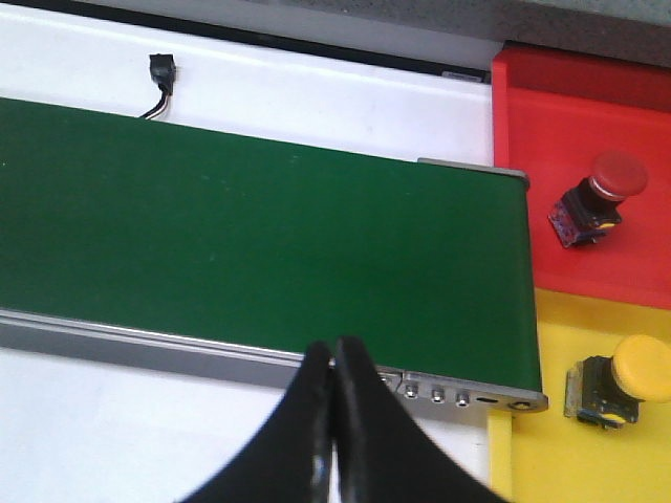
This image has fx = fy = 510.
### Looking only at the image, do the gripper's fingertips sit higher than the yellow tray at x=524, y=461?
Yes.

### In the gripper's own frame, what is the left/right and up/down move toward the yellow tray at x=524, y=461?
11.6 cm right, 17.4 cm down.

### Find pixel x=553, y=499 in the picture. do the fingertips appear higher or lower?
Higher.

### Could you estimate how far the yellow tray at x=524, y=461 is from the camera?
32.6 cm.

